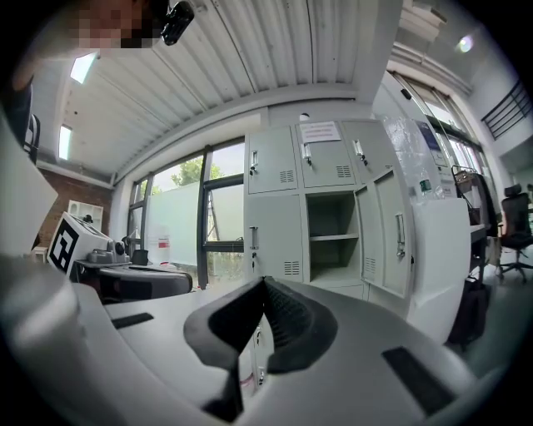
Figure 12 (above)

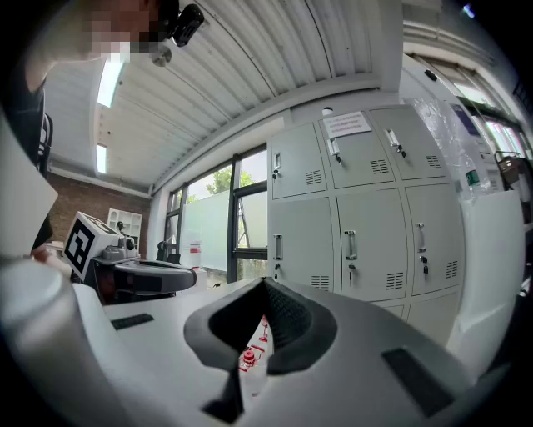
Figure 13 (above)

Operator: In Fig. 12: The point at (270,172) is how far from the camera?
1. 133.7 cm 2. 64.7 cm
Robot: 2
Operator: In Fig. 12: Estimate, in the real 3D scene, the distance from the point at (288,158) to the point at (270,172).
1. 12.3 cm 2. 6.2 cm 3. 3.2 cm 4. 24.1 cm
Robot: 1
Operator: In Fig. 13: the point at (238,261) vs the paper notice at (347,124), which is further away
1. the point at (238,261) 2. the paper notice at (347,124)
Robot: 1
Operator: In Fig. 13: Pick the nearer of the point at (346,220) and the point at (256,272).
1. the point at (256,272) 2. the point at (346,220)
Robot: 2
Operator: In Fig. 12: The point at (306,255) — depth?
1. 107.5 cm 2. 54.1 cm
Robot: 2
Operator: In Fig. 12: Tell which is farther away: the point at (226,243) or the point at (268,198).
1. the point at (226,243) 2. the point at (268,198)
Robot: 1
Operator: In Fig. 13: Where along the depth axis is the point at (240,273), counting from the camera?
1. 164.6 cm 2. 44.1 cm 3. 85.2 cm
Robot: 1
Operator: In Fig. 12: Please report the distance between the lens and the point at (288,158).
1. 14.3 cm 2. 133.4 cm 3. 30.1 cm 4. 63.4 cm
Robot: 4
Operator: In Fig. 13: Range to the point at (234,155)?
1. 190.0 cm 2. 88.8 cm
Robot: 1
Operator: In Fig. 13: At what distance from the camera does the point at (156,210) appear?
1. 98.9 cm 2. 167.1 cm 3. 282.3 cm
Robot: 3
